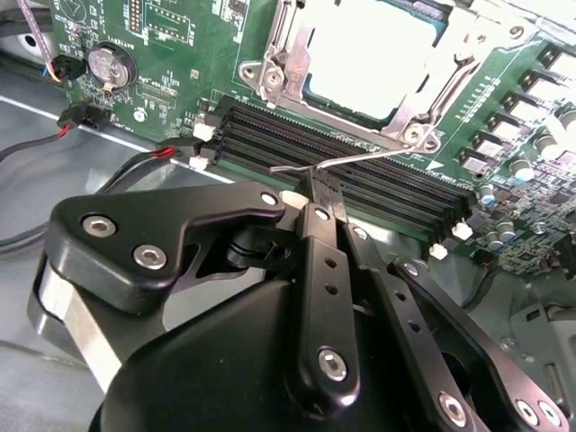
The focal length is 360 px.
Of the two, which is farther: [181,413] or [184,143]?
[184,143]

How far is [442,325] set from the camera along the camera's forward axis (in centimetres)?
10.3

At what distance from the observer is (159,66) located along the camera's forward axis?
173 millimetres

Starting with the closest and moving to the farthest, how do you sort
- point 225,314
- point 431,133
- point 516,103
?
point 225,314 < point 516,103 < point 431,133

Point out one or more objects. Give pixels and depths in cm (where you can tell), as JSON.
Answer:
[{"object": "cpu", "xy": [364, 53], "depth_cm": 14.2}, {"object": "thin wire locking lever", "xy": [358, 158]}]

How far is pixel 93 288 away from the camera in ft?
0.23

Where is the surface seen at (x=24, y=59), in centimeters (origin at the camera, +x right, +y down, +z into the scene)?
(-15.2, -8.9, 20.4)

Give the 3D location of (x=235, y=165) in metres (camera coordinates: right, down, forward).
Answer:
(-0.030, -0.028, 0.203)

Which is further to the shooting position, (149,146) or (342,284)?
(149,146)

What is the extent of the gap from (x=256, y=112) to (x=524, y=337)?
18.4 centimetres

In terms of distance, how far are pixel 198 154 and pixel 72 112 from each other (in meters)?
0.07

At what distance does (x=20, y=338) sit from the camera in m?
0.13

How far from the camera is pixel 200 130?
17.2cm

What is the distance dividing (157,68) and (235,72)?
0.04 m

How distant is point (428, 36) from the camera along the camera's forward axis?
5.26 inches

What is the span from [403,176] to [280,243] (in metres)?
0.10

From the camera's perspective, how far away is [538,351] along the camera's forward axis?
178mm

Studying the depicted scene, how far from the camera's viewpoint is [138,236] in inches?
3.04
